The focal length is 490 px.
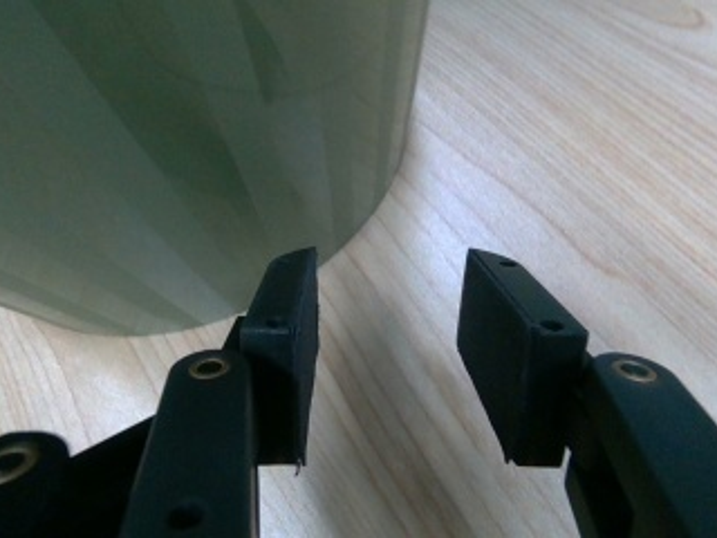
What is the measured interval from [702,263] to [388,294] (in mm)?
84

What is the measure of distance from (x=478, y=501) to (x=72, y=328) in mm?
115

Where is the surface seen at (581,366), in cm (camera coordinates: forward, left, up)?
(7.2, -3.3, -1.4)

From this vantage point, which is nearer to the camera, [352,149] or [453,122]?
[352,149]

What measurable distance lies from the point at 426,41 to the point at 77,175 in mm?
140

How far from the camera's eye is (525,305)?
7.6 cm

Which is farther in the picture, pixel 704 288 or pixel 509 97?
pixel 509 97

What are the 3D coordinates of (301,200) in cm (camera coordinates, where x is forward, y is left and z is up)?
(11.0, 1.3, 1.5)

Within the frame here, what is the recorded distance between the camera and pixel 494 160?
0.501 feet

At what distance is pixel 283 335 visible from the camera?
71 millimetres

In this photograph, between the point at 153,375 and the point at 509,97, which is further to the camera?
the point at 509,97

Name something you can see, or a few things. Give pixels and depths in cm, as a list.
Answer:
- bin wall (137, 144): 7.6 cm

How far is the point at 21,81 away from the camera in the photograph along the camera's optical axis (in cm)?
6.1

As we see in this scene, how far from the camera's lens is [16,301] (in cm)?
10.8

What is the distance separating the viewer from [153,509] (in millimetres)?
46

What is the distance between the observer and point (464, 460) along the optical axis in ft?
0.38

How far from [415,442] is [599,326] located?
0.06 m

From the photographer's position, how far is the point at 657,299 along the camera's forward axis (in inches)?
5.11
